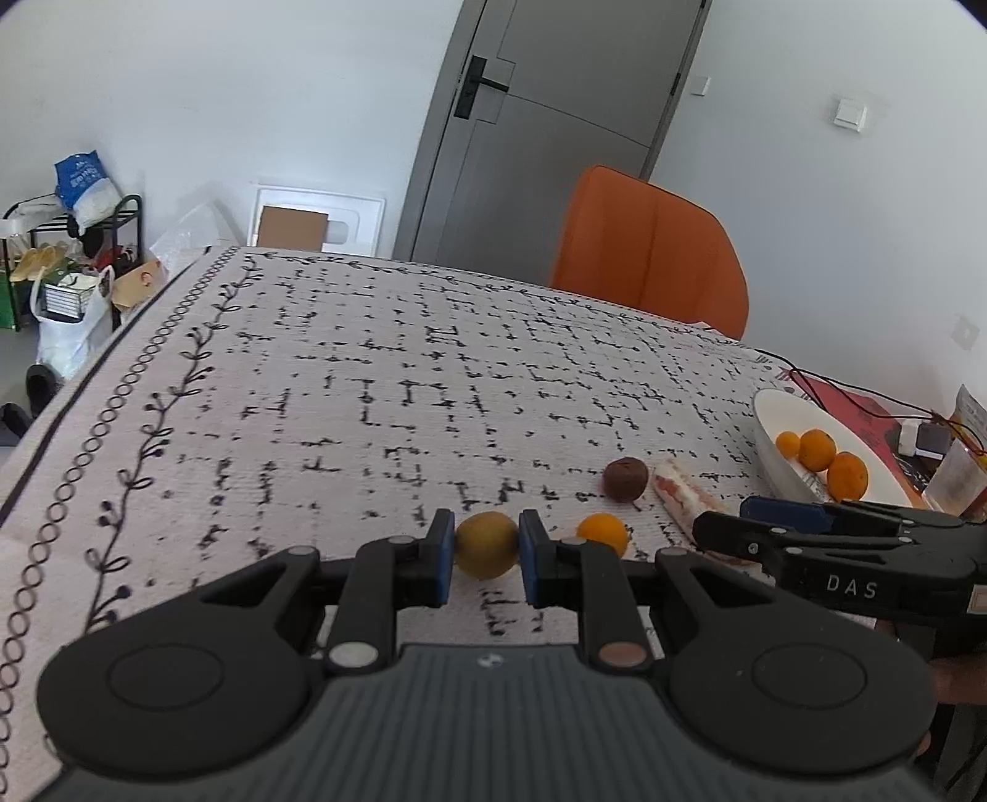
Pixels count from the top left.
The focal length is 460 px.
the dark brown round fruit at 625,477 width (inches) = 1.0
